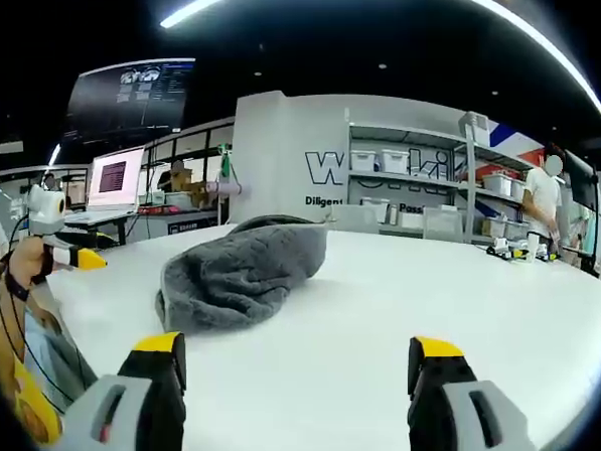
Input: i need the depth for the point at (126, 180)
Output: Roughly 1.9 feet
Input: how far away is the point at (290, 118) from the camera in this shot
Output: Roughly 9.4 feet
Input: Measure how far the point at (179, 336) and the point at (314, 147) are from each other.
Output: Roughly 9.8 feet
